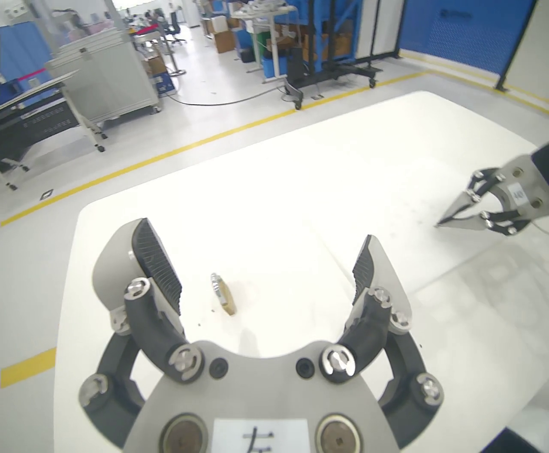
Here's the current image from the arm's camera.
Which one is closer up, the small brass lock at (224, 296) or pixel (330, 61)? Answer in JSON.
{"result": "small brass lock at (224, 296)"}
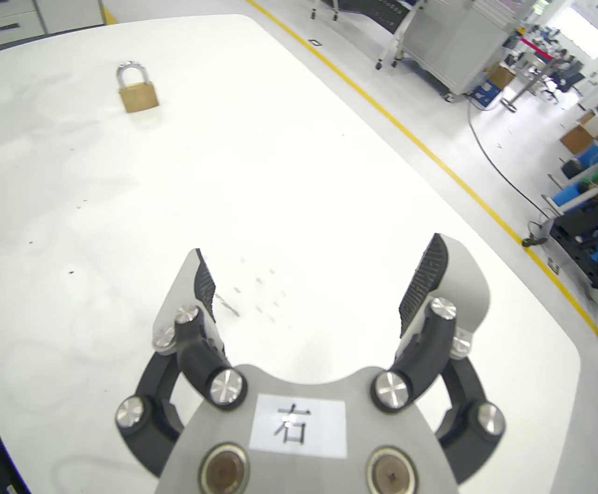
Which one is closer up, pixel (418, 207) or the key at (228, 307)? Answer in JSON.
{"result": "key at (228, 307)"}
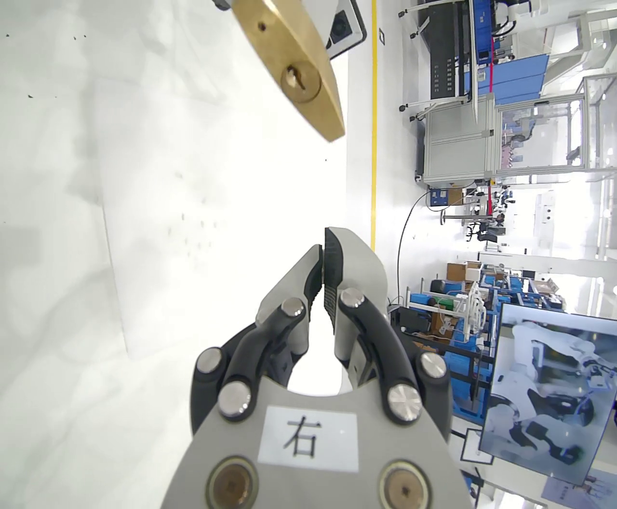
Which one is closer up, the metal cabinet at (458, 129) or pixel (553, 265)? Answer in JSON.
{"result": "metal cabinet at (458, 129)"}
